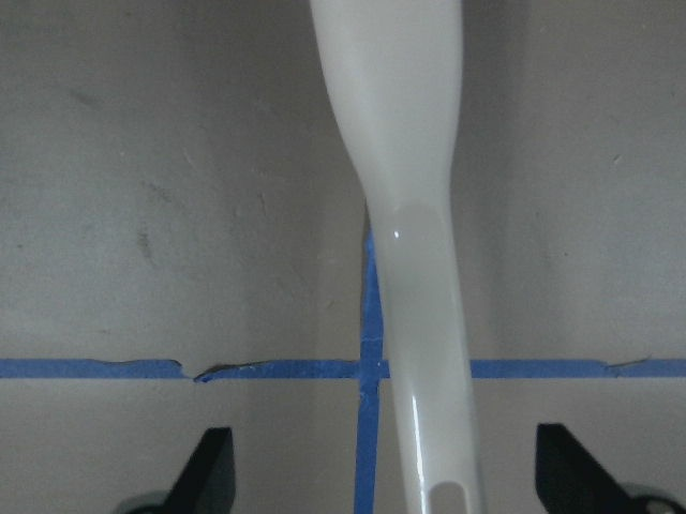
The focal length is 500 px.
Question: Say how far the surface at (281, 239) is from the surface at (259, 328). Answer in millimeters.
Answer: 42 mm

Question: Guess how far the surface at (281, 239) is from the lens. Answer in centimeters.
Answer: 19.9 cm

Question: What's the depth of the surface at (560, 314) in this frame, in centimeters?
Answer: 21.6 cm

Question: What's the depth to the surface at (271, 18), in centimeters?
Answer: 17.1 cm

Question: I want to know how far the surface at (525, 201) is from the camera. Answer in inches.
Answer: 7.8 in

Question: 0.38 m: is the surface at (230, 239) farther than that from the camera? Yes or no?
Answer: No

